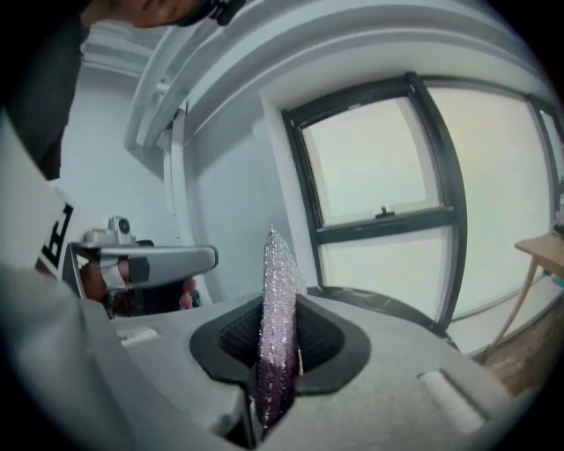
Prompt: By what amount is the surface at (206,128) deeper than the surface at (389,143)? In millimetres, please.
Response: 206

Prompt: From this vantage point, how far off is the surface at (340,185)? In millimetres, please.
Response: 789

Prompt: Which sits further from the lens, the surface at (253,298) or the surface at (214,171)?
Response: surface at (214,171)

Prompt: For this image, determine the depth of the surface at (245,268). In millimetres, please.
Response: 789

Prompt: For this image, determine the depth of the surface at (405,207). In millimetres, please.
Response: 621

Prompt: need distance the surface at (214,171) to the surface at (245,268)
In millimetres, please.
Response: 675

